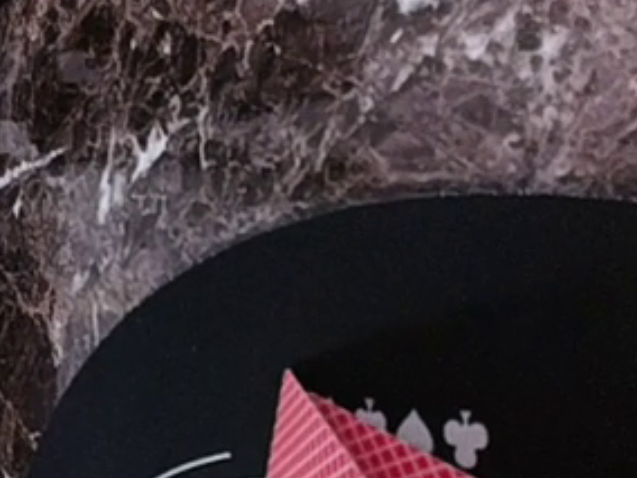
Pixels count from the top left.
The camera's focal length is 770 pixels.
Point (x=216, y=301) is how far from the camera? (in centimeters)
17.5 cm
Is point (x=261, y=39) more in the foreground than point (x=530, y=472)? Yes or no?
no
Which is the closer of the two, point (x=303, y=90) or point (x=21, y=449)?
point (x=303, y=90)
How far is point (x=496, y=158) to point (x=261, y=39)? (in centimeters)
7.2 cm
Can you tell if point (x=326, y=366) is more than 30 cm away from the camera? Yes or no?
no
